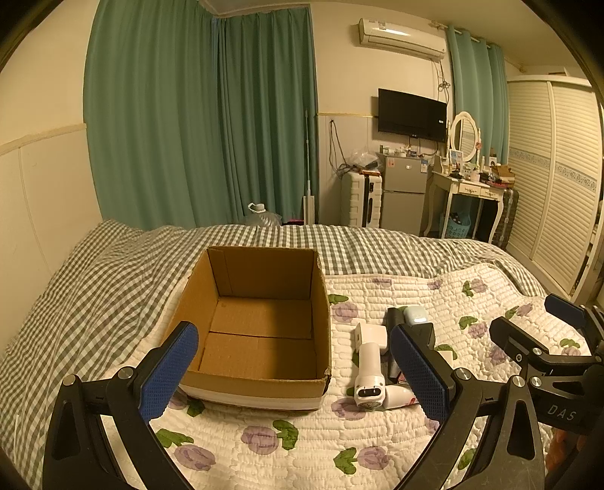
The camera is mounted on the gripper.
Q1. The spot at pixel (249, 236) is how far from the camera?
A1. 610 mm from the camera.

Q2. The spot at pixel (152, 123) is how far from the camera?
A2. 993 mm from the camera.

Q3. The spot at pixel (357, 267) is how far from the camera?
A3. 471 mm from the camera.

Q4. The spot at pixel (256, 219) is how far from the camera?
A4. 1676 mm from the camera.

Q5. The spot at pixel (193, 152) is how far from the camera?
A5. 1485 mm from the camera.

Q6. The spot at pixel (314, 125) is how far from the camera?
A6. 1899 mm from the camera.

